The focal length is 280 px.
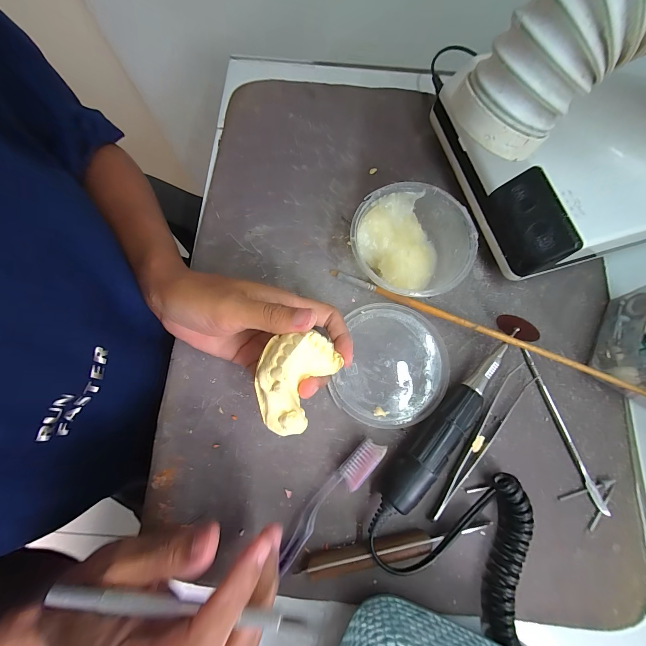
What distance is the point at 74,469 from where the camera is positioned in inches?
7.88

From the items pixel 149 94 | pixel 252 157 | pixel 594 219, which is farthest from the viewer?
pixel 149 94

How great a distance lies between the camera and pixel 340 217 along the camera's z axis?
0.914 feet

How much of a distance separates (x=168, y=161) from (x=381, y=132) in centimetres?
59.9

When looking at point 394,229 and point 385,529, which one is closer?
point 385,529

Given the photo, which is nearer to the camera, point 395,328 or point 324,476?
point 324,476

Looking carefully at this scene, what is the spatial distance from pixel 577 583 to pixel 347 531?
17.5cm

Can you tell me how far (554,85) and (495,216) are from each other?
105mm

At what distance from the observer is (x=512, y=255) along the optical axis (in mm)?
233

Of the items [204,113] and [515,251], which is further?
[204,113]

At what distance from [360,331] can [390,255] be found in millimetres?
73

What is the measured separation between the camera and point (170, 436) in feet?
0.756

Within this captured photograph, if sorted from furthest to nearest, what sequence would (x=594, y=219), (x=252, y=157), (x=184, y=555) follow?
(x=252, y=157), (x=594, y=219), (x=184, y=555)

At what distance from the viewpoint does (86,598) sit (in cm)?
13.9

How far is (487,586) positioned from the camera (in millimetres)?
210

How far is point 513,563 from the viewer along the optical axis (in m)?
0.200

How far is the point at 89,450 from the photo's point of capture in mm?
205

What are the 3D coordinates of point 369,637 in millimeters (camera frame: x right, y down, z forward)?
(27, 183, 163)

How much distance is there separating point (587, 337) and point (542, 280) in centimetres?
6.4

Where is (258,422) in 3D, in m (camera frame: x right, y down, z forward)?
(-0.054, 0.083, 0.234)

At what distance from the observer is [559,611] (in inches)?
8.05

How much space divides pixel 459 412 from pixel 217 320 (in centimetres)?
18.9

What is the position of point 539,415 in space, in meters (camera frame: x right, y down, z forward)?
(0.183, 0.078, 0.237)
